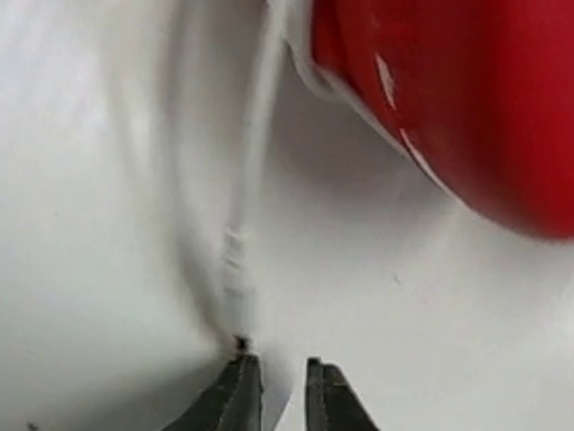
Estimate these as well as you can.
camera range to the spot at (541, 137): 10.8 centimeters.
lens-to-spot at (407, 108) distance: 11.2 centimeters.
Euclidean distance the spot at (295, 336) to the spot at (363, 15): 6.7 centimeters.
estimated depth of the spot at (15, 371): 12.1 centimeters.
